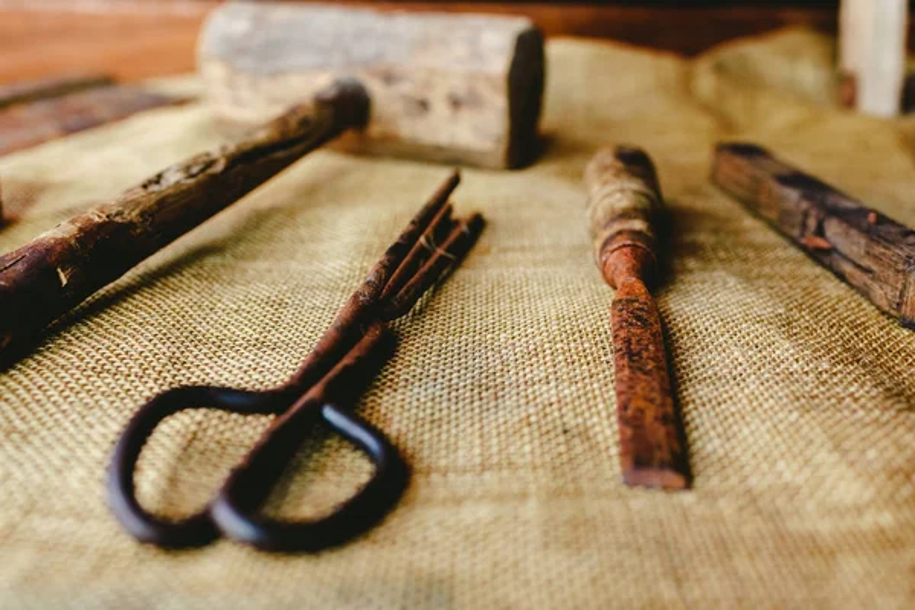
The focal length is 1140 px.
> Camera-to-rusty scissors range?
The range from the camera to the rusty scissors is 424 mm.
> Estimate the camera's range to the surface at (578,302).
As far as I can tell, the surface at (578,302) is 539 mm from the camera.
> Depth of the surface at (804,380) from the viewer?
The depth of the surface at (804,380) is 477 mm.
